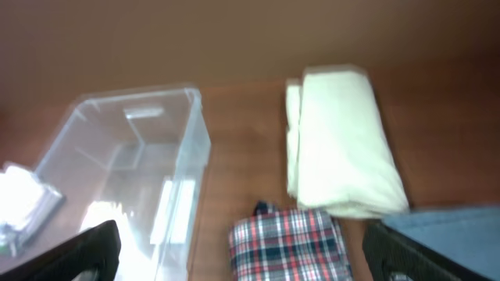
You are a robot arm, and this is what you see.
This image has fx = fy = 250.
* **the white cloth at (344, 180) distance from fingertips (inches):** 14.0
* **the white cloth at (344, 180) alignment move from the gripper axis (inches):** right: 6.2 / down: 6.3
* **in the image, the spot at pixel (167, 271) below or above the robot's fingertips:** below
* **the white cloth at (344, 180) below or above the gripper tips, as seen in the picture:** above
